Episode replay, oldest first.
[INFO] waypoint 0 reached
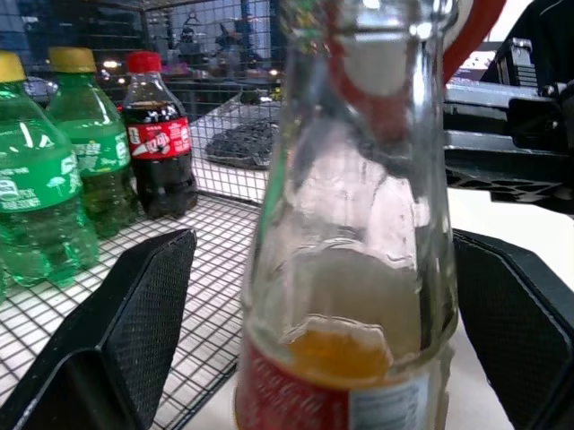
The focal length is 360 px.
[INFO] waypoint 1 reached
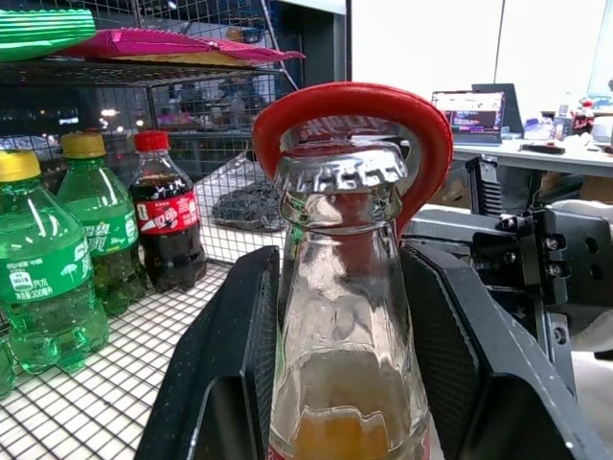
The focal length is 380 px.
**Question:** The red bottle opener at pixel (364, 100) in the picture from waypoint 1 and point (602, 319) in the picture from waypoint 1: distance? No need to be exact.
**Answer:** Roughly 0.15 m in a straight line.

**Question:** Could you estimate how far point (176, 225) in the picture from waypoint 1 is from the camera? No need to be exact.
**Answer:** 0.36 m or so.

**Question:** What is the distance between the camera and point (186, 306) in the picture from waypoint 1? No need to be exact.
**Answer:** Somewhere near 0.37 m.

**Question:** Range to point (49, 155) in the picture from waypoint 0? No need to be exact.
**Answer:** I'd say 0.23 m.

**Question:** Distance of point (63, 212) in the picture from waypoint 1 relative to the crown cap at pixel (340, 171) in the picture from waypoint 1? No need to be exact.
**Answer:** About 0.26 m.

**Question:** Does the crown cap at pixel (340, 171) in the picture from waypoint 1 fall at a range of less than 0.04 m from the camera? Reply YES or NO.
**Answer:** NO.

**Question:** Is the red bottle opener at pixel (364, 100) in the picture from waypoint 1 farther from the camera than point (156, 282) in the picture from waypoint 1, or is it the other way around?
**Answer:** I think point (156, 282) in the picture from waypoint 1.

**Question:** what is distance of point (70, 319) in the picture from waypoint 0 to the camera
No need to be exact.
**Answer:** Roughly 0.06 m from the viewpoint.

